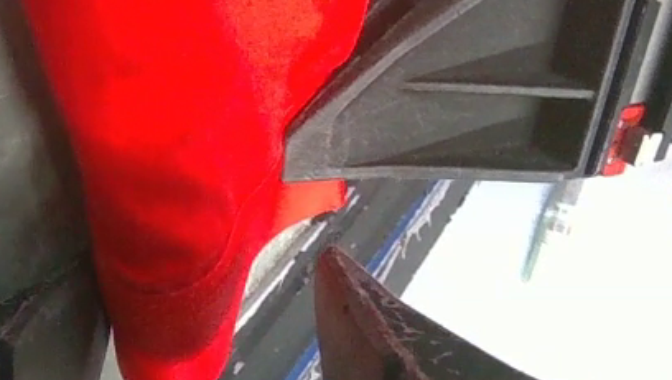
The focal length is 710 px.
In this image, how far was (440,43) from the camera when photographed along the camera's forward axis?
0.565 ft

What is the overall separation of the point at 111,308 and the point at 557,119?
12.3cm

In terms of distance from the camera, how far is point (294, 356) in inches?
10.65

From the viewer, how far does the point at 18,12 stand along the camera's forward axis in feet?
0.343

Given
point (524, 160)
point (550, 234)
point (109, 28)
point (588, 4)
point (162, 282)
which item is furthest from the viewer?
point (550, 234)

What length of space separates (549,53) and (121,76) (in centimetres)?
11.7

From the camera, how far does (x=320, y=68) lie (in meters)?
0.157

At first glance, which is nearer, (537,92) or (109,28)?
(109,28)

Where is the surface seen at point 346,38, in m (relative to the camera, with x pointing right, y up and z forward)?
(0.002, 0.034, 0.159)

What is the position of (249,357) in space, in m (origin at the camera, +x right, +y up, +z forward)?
(-0.029, -0.056, 0.235)

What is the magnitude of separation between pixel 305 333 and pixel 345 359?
160 millimetres

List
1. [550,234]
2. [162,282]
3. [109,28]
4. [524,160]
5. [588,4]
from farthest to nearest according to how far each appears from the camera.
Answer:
[550,234] → [524,160] → [588,4] → [162,282] → [109,28]

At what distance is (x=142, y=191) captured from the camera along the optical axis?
114 millimetres

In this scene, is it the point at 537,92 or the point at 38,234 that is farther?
the point at 537,92

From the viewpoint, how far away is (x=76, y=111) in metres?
0.105

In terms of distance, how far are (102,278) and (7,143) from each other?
0.033m

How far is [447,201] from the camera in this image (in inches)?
14.91

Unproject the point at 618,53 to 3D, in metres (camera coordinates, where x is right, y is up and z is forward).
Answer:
(0.066, 0.032, 0.178)

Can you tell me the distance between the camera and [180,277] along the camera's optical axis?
4.90 inches

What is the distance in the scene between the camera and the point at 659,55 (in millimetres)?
184

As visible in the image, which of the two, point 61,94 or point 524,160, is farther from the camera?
point 524,160
